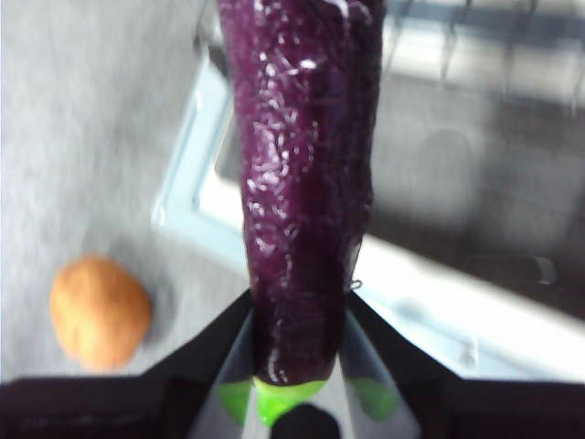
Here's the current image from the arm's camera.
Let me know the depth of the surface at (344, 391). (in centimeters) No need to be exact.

25 cm

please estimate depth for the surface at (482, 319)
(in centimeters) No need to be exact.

19 cm

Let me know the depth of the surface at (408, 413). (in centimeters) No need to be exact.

7 cm

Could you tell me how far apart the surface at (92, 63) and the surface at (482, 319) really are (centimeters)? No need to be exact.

39 cm

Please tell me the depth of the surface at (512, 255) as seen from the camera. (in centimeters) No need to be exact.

22 cm

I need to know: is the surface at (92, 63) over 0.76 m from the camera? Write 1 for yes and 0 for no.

0

